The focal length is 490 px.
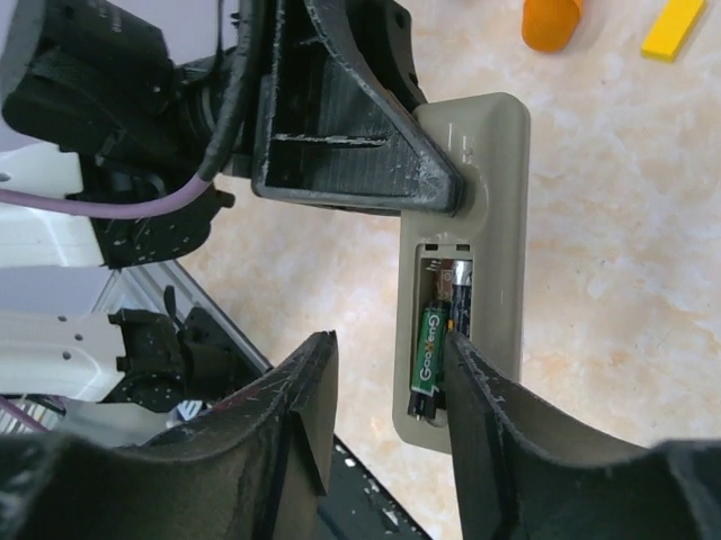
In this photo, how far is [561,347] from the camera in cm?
36.8

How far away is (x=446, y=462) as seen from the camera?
1.322 ft

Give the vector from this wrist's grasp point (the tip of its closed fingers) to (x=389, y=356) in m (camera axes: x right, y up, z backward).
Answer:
(0.019, -0.060, -0.309)

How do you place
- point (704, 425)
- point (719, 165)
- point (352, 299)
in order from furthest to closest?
point (352, 299) > point (719, 165) > point (704, 425)

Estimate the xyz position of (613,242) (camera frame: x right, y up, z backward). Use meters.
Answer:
(0.195, 0.021, -0.361)

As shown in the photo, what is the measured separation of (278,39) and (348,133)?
0.047 metres

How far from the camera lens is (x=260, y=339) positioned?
1.843ft

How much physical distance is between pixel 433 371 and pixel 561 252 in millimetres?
255

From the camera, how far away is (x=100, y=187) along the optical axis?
28.8cm

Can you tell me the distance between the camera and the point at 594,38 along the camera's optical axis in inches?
15.89

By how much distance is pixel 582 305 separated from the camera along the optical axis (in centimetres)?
36.5

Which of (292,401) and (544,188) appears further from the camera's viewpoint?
(544,188)

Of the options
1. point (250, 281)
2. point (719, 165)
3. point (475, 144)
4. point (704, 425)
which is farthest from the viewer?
point (250, 281)

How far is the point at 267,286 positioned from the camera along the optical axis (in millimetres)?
573

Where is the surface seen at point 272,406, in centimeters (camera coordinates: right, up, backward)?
(-1.5, -2.4, -8.8)

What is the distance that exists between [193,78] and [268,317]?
1.126ft

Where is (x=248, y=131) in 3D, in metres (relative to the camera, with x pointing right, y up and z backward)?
(-0.046, 0.058, -0.206)

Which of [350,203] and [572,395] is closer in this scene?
[350,203]

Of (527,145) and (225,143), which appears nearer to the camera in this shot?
(527,145)

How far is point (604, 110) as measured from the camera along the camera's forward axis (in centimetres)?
38.5

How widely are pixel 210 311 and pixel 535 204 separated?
0.411 metres

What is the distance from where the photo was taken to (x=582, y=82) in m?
0.402

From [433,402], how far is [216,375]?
1.339ft

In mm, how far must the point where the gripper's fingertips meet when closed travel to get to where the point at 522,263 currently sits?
56

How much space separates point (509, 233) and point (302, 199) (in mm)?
81

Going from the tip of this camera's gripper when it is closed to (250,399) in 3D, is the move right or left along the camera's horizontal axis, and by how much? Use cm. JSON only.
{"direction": "left", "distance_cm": 2.9}

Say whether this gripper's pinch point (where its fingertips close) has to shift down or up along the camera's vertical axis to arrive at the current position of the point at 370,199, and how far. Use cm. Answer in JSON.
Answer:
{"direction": "up", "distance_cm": 4.7}
